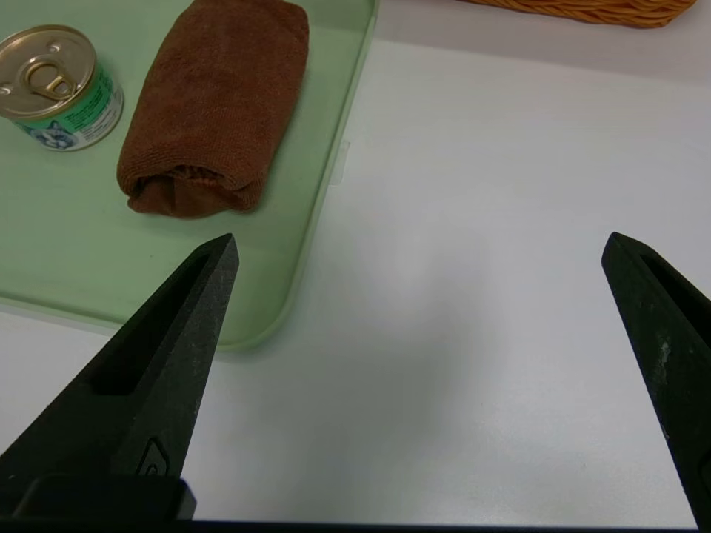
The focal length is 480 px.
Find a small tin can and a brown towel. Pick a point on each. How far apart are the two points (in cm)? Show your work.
Small tin can: pixel (49, 87), depth ≈ 26.6 cm
Brown towel: pixel (216, 102), depth ≈ 22.2 cm
Difference across the image ≈ 11.1 cm
Depth difference = 26.6 - 22.2 = 4.4 cm
Distance = √(difference across the image² + depth difference²) = √(11.1² + 4.4²) = 11.9 cm
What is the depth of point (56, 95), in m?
0.264
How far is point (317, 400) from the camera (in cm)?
23.7
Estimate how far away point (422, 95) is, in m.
0.301
